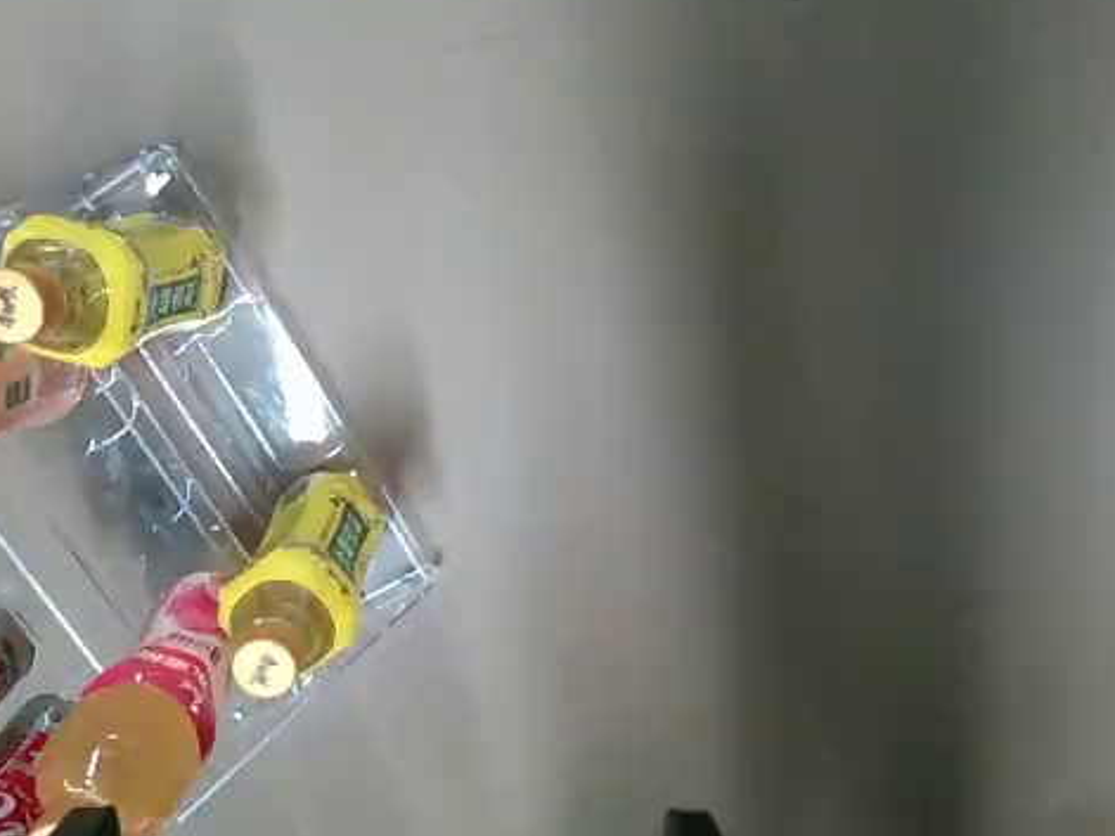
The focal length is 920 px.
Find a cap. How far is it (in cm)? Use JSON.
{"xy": [8, 294], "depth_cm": 35.4}
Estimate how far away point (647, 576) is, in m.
0.617
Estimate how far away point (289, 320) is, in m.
0.571
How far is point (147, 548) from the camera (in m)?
0.626
